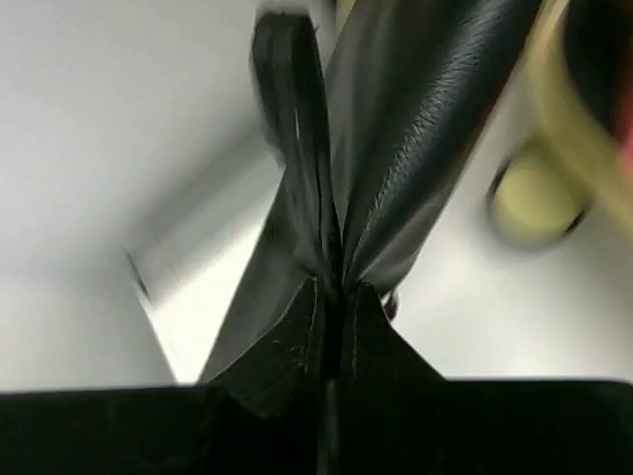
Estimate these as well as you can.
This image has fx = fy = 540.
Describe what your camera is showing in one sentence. A dark gripper at the bottom of the view is pinching a floppy black item with a slightly shiny surface, with a blurry pale surface behind it and a cream-yellow object at the right.
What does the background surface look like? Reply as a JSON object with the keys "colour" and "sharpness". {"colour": "white to pale grey", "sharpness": "blurry"}
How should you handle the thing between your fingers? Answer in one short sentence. Keep a steady grip and move it slowly, since it looks soft and floppy and could fold or swing.
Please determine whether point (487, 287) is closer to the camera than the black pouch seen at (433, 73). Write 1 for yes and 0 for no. 0
